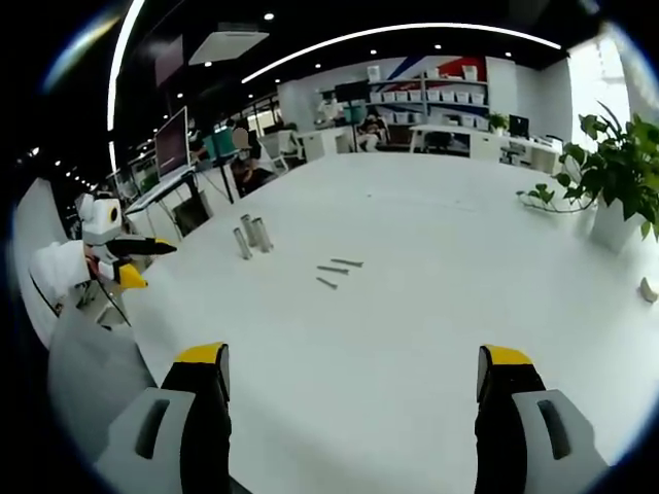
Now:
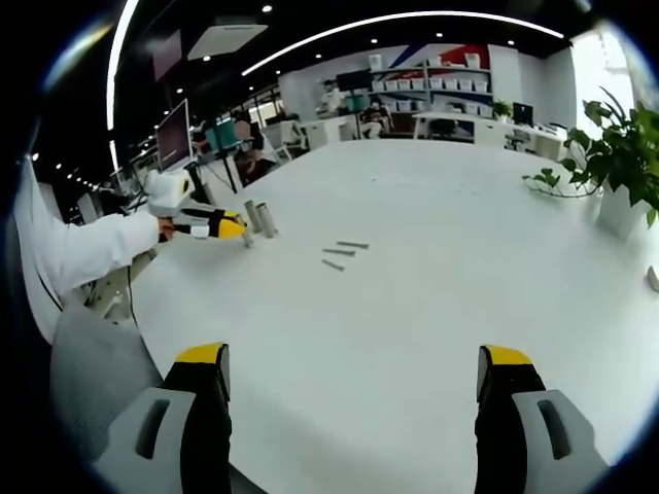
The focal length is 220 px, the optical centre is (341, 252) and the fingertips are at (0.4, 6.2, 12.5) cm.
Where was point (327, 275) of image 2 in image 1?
[321, 291]
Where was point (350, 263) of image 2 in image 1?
[344, 281]
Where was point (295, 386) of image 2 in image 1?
[290, 395]
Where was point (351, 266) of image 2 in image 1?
[345, 283]
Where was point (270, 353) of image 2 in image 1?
[265, 363]
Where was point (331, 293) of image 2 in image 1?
[324, 310]
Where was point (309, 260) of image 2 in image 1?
[304, 276]
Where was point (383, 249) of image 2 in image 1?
[378, 264]
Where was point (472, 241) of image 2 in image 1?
[465, 258]
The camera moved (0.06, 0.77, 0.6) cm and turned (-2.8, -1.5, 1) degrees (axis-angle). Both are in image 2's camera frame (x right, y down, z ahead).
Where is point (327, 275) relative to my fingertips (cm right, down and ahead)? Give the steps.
Match in image 1: (321, 291)
Lens distortion: small
Corrected for the turn = (321, 291) rotated by (2.8, 1.5, -1) degrees = (328, 280)
Disparity in y = 280 - 275 = 5 px, too small to triangulate
Depth by eye ≈ 29.0 cm
Right of the camera = (x - centre x) * depth / focal length = (327 - 341) * 29.0 / 220 = -1.8 cm
Down from the camera = (y - centre y) * depth / focal length = (275 - 252) * 29.0 / 220 = 3.0 cm
Offset = (right, down, depth) - fingertips = (-1.8, 3.0, 29.0) - (0.4, 6.2, 12.5) = (-2.2, -3.2, 16.5) cm
Is that point where the fingertips would close? no
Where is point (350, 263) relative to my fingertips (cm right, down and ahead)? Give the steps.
Match in image 1: (344, 281)
Lens distortion: small
Corrected for the turn = (344, 281) rotated by (2.8, 1.5, -1) degrees = (350, 270)
Disparity in y = 270 - 263 = 7 px, too small to triangulate
Depth by eye ≈ 30.0 cm
Right of the camera = (x - centre x) * depth / focal length = (350 - 341) * 30.0 / 220 = 1.2 cm
Down from the camera = (y - centre y) * depth / focal length = (263 - 252) * 30.0 / 220 = 1.5 cm
Offset = (right, down, depth) - fingertips = (1.2, 1.5, 30.0) - (0.4, 6.2, 12.5) = (0.8, -4.7, 17.5) cm
Is that point where the fingertips would close? no
